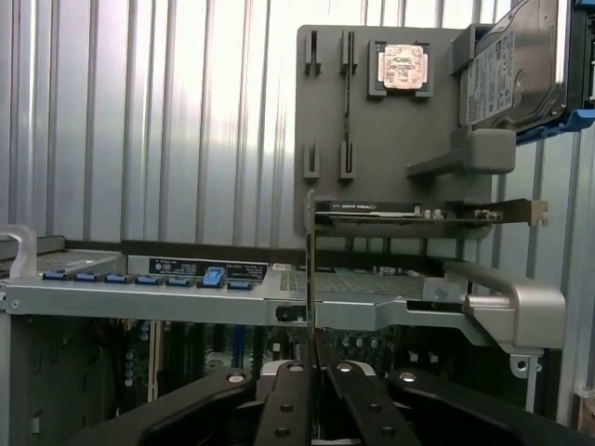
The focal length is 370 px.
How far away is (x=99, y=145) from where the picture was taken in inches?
14.98

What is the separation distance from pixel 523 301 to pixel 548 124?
0.122m

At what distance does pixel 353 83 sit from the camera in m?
0.371

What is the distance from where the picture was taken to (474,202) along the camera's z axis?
0.353 metres

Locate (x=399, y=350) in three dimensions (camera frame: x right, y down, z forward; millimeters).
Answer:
(105, 126, 373)

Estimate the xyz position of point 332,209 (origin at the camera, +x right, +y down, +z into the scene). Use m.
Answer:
(0.030, -0.015, 0.308)

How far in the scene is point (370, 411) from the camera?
8.3 centimetres

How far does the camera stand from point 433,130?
375mm

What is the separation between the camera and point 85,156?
38.0cm

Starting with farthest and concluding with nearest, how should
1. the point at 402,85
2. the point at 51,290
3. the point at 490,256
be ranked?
the point at 490,256
the point at 402,85
the point at 51,290

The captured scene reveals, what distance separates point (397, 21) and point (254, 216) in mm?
253

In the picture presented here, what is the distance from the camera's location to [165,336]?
1.205ft

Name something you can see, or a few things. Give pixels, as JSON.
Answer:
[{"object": "ram", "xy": [310, 268]}]

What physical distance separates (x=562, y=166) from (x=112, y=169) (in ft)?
1.582

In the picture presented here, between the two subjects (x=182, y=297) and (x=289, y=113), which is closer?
(x=182, y=297)

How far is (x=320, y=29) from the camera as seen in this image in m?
0.371

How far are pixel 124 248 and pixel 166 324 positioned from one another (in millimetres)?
88

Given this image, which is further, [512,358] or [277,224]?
[277,224]
